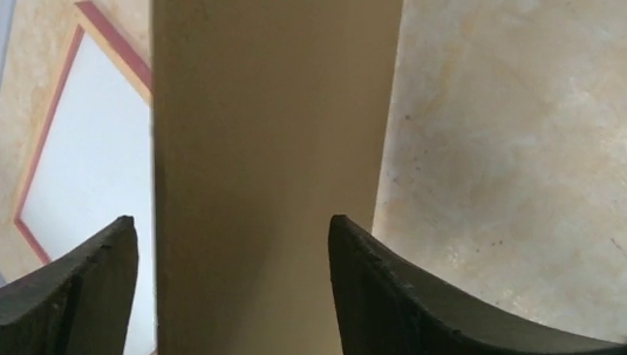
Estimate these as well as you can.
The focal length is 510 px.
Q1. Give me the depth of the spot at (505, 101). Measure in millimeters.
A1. 343 millimeters.

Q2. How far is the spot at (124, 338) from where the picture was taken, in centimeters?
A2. 12.4 centimeters.

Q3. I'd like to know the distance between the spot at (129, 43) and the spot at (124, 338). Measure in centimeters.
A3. 44.2 centimeters.

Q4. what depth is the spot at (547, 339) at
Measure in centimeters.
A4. 7.2 centimeters.

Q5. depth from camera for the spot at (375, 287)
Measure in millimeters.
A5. 99 millimeters.

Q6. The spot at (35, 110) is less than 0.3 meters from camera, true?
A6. No.

